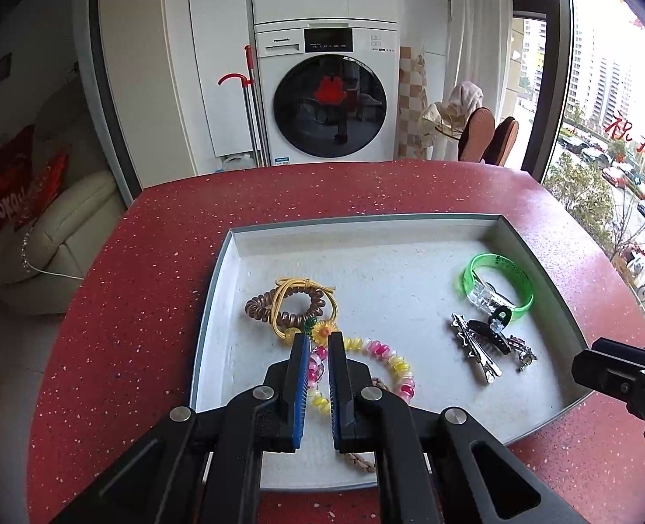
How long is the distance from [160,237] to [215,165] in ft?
3.349

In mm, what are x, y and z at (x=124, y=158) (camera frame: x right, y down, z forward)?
(-766, -411, 786)

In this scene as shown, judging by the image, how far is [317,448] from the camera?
13.7 cm

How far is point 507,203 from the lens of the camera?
33.5 centimetres

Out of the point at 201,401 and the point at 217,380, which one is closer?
the point at 201,401

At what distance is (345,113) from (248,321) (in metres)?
1.122

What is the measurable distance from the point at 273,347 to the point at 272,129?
3.717 ft

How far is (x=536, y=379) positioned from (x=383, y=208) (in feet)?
0.821

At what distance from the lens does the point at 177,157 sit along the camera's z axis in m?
0.842

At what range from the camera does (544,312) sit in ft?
0.606

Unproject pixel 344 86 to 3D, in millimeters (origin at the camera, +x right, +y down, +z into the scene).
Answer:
(96, -749, 976)

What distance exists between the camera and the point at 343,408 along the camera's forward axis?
0.074m

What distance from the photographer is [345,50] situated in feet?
2.813

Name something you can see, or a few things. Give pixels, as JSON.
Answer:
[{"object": "little flower", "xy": [322, 331]}, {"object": "bead bracelet", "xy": [398, 366]}]

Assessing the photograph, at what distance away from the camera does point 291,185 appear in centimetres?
36.8

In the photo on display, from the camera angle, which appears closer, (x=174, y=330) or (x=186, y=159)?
(x=174, y=330)

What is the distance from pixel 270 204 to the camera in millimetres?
335

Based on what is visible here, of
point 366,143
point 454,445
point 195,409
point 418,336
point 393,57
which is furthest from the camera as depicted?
point 366,143
